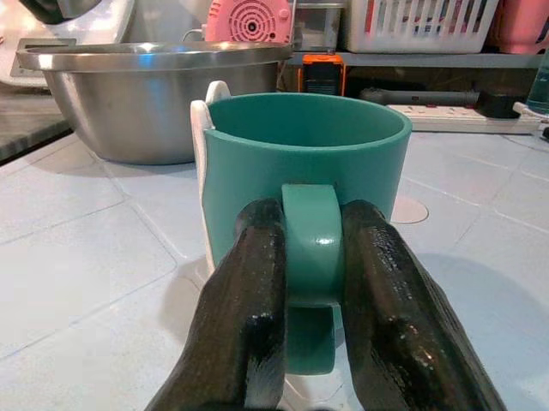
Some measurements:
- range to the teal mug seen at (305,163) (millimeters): 96
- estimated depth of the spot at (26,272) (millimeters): 181
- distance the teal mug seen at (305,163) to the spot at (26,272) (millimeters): 170
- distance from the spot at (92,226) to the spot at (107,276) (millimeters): 62
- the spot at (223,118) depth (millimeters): 166
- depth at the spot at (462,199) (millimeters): 263
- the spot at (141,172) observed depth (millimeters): 312
